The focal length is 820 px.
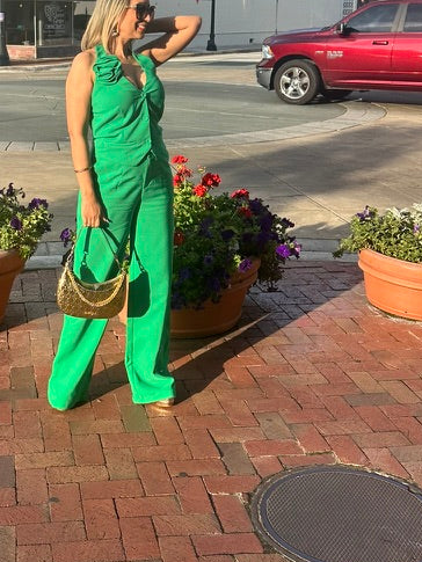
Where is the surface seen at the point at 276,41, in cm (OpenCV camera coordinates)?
(123, -442, 1481)

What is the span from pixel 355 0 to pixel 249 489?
53396 millimetres

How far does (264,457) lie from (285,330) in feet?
4.61

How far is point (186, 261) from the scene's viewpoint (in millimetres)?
4254

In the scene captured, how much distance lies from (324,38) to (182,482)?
12.4 m

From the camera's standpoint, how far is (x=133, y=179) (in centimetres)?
331

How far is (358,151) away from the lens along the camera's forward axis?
10.3m

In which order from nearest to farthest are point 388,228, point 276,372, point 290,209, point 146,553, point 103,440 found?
point 146,553 → point 103,440 → point 276,372 → point 388,228 → point 290,209

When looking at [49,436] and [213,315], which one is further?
[213,315]

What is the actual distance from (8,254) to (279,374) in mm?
1507

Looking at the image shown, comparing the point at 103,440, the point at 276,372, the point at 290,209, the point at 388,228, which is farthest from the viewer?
the point at 290,209

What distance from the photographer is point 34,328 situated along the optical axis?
15.0 feet

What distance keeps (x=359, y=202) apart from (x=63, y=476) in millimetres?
5081

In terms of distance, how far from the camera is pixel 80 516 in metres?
2.99

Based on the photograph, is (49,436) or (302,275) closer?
(49,436)

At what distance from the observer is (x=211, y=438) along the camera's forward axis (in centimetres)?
356

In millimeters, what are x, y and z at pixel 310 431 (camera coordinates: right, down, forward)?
(413, 628, 3652)

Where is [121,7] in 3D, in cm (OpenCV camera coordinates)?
(-35, -107, 309)

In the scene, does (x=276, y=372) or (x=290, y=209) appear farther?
(x=290, y=209)

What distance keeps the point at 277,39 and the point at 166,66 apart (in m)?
9.86

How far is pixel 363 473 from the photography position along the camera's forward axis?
11.0ft

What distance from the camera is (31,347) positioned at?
434 cm

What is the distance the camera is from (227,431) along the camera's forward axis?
3624 mm
